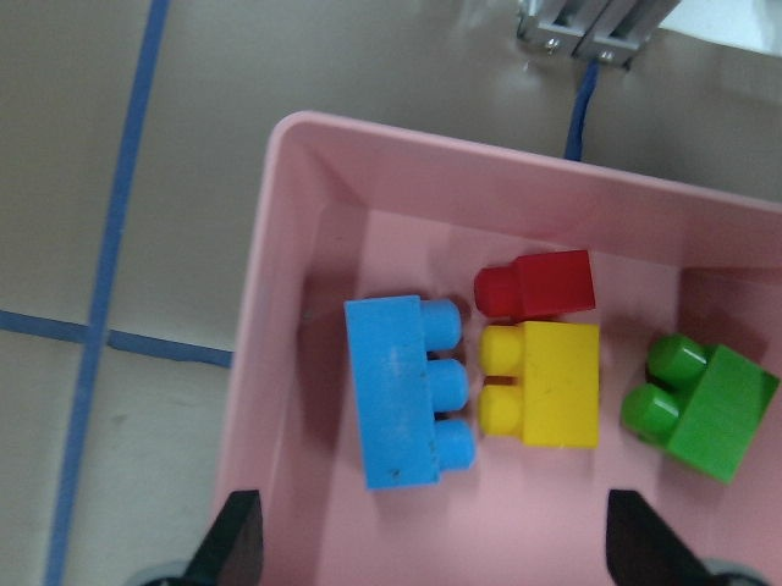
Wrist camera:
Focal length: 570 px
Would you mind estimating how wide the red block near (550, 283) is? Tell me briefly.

Close to 3.3 cm.

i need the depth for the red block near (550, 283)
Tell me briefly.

It's 29.6 cm away.

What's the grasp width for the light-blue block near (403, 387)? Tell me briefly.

Close to 5.8 cm.

